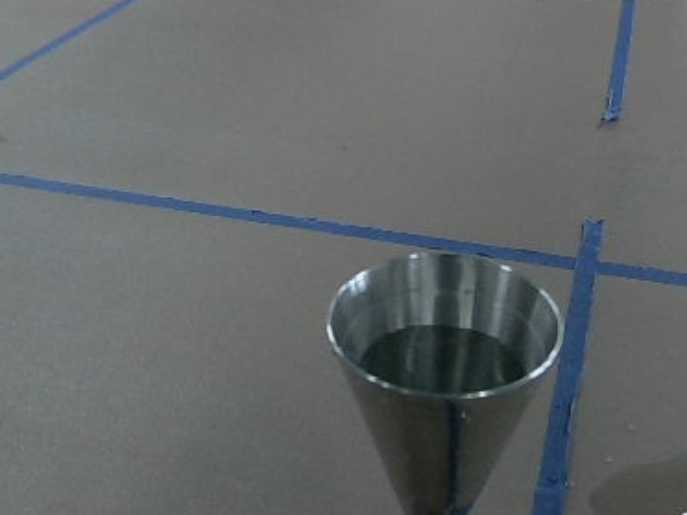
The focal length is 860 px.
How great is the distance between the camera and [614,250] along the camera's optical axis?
396mm

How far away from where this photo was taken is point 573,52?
23.70 inches

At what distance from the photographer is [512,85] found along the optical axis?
559 mm

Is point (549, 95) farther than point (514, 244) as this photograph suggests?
Yes

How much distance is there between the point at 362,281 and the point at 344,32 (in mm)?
495

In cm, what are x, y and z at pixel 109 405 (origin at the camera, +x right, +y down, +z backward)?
(-8.7, 5.5, -32.5)

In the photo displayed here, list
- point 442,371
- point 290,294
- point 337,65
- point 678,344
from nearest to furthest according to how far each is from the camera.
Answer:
point 442,371
point 678,344
point 290,294
point 337,65

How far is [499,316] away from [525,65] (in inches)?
17.06

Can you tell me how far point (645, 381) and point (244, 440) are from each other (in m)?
0.152

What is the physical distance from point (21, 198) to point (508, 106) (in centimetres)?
28.8

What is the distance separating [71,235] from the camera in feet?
1.396

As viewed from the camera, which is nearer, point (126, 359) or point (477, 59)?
point (126, 359)

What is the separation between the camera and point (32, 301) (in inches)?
15.04

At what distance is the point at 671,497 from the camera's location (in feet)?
0.904

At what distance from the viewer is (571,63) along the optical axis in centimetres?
58.6

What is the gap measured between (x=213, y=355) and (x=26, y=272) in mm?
113

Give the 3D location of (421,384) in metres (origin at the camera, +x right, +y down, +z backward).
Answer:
(0.018, 0.029, -0.192)

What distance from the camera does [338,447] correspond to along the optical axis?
0.301 metres

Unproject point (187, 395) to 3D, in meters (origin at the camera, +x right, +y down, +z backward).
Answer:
(-0.058, 0.052, -0.327)

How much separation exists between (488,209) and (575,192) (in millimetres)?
50

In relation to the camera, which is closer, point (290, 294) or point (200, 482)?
point (200, 482)

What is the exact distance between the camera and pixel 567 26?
0.649m

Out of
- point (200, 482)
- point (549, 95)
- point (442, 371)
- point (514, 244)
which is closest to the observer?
point (442, 371)
